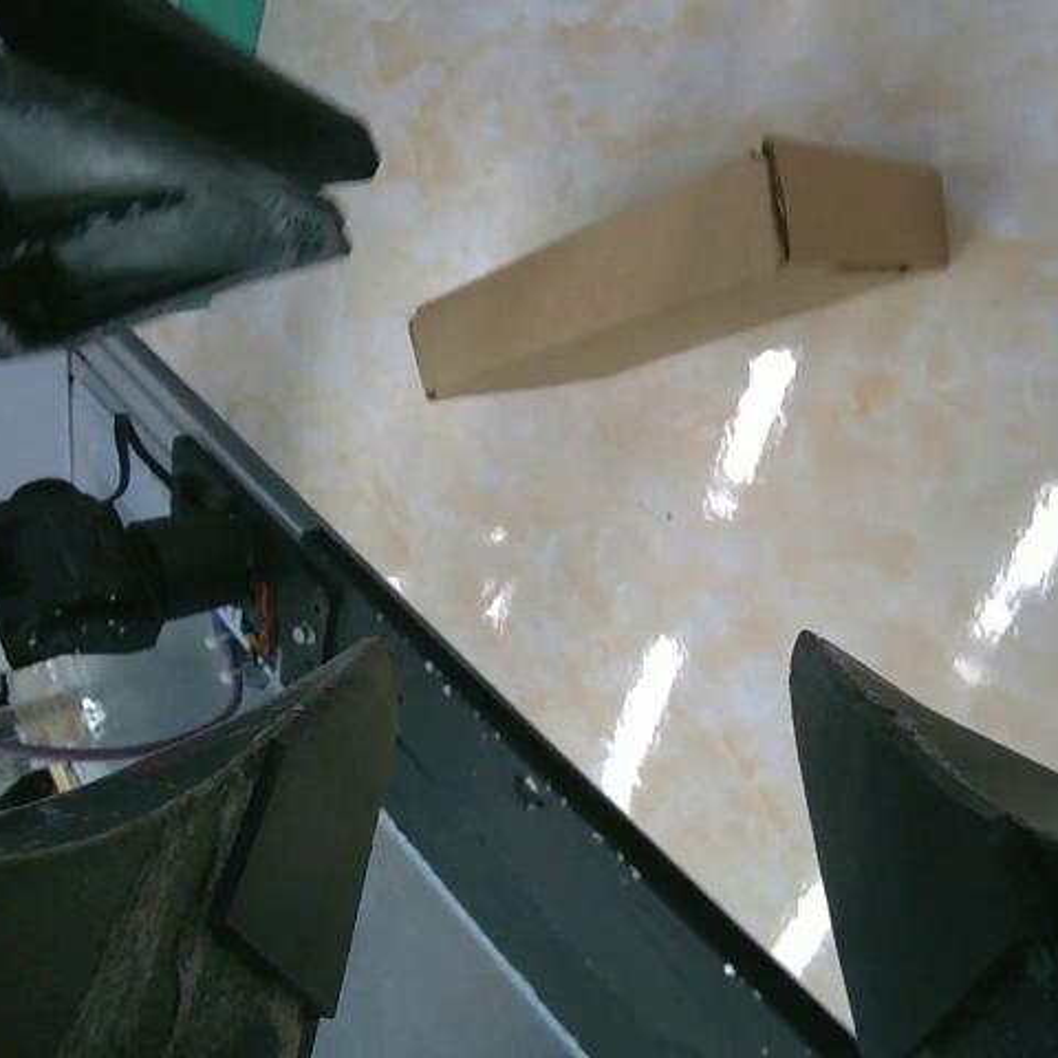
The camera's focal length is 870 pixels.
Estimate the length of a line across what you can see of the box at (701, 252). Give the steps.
Physical size ~ 15.3 cm
Edges: (415, 346), (937, 176)
Apparent size = sqrt((937 - 415)**2 + (346 - 176)**2) = 549 px
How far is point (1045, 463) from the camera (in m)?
0.23
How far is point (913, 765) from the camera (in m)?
0.09
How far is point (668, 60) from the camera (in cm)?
27.7
